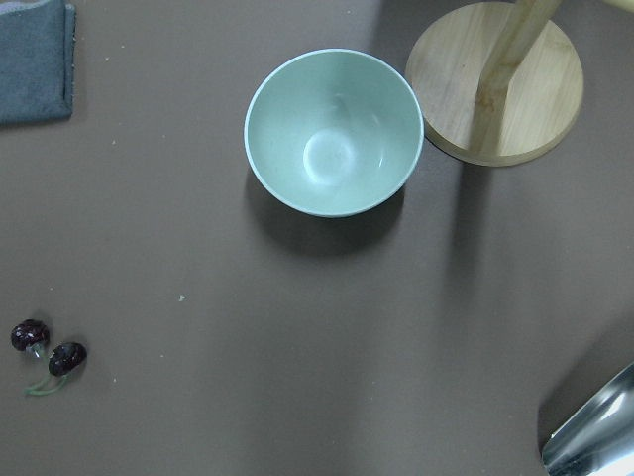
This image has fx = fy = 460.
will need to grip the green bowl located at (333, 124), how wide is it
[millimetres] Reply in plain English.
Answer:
About 132 millimeters.
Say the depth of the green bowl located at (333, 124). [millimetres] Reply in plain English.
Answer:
Estimated at 389 millimeters.
